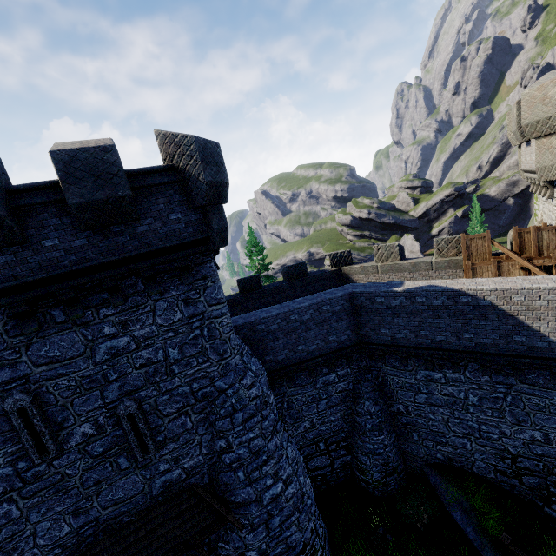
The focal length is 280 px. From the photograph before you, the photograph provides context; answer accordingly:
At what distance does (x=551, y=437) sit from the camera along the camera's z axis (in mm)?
10594

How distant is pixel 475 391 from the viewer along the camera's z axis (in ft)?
37.8

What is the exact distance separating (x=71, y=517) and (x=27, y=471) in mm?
1994

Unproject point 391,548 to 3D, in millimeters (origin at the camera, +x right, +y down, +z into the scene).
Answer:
(4785, 11423, 11734)

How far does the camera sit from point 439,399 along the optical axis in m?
12.5

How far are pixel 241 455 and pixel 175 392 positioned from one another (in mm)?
3345

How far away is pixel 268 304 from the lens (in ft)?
53.2

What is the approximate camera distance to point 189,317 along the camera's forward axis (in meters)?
8.91

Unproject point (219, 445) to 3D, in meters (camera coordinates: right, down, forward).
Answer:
(-2.05, 5.85, 9.72)

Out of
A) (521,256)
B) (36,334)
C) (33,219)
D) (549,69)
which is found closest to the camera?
(33,219)

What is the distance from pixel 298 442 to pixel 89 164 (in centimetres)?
1444

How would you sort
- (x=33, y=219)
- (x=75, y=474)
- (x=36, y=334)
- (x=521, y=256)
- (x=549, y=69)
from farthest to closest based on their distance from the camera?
(x=549, y=69) > (x=521, y=256) > (x=75, y=474) > (x=36, y=334) > (x=33, y=219)

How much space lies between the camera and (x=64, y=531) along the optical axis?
803 centimetres

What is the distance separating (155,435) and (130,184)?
7.63 meters

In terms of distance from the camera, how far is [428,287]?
428 inches

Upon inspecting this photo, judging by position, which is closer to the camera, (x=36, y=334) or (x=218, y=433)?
(x=36, y=334)

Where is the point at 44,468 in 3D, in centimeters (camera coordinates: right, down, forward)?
(-641, 524, 764)

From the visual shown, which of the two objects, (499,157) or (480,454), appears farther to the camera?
(499,157)

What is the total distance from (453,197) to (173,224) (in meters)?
68.7

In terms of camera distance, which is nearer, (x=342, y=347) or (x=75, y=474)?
(x=75, y=474)

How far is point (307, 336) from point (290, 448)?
4.45m

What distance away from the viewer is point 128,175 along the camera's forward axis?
289 inches

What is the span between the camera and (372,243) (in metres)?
66.1
